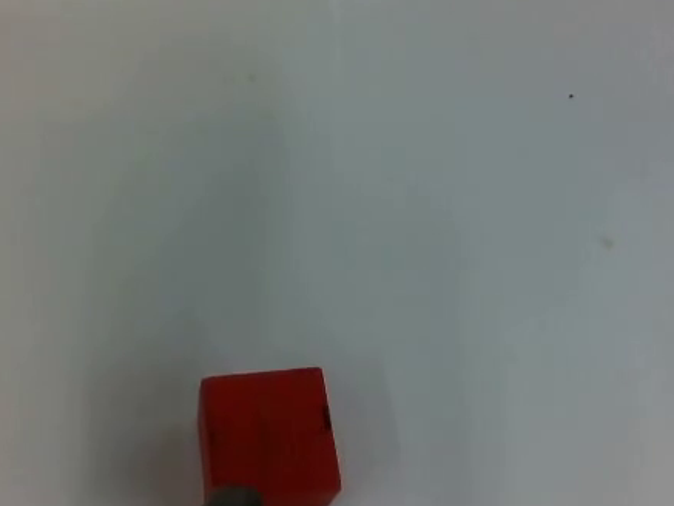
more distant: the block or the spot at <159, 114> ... the spot at <159, 114>
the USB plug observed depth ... can't see any USB plug
